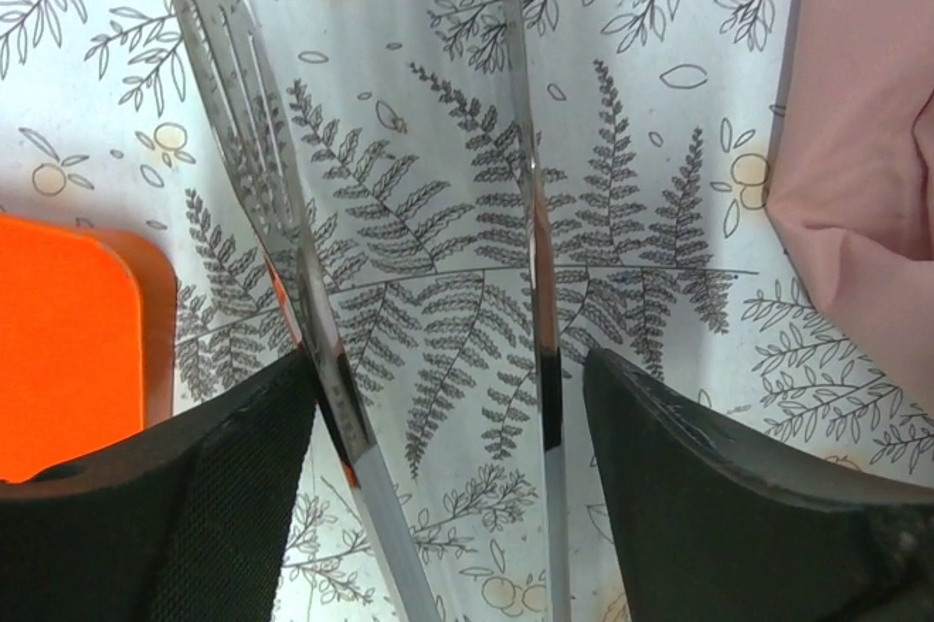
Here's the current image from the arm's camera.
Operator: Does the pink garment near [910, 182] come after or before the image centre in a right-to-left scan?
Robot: before
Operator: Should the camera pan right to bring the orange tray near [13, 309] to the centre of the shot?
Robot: no
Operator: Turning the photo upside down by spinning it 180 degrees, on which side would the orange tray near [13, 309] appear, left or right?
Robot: right
